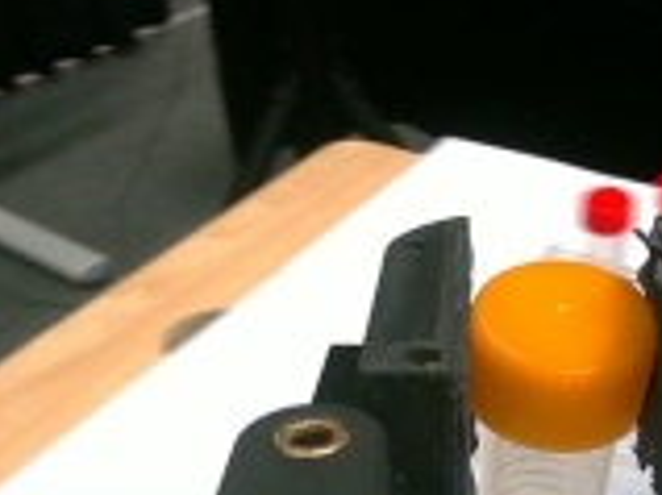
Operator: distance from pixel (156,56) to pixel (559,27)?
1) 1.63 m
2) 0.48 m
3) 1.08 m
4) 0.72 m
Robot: 1
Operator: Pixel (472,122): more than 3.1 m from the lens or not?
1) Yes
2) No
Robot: 2
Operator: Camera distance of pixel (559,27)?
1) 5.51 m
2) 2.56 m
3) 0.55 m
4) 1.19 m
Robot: 4
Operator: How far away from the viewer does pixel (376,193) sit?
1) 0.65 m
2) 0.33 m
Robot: 1
